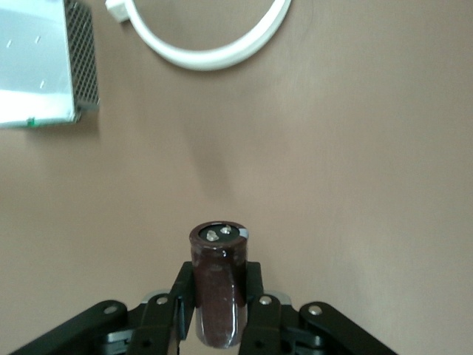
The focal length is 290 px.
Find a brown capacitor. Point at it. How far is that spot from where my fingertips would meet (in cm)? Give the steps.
Where the fingertips would meet: at (220, 289), depth ~ 16.4 cm
Brown capacitor: at (217, 242), depth ~ 13.6 cm
Ahead = object depth - fingertip depth = 13.6 - 16.4 = -2.8 cm
Right of the fingertips ~ 0.0 cm
Down from the fingertips ~ -3.3 cm
Straight-line distance = sqrt(ahead**2 + right**2 + down**2) = sqrt((-2.8)**2 + 0.0**2 + (-3.3)**2) = 4.3 cm
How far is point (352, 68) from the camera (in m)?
0.257
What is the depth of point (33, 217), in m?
0.338
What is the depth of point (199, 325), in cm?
14.8
